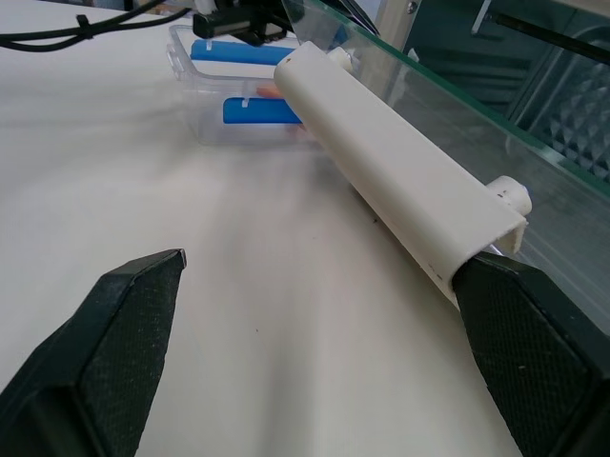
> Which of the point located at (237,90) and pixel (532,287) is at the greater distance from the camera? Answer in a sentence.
Of the point located at (237,90) and pixel (532,287), the one farther from the camera is the point located at (237,90).
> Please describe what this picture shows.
Two black gripper fingers extend over a pale tabletop, with the right one touching a long white object beside a glass panel, and a clear plastic container with blue parts stands in the background.
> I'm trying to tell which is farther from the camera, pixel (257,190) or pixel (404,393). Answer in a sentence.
Of pixel (257,190) and pixel (404,393), the one sitting further away is pixel (257,190).
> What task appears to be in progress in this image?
Possibly handling a long white object.
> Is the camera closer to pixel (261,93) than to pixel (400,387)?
No
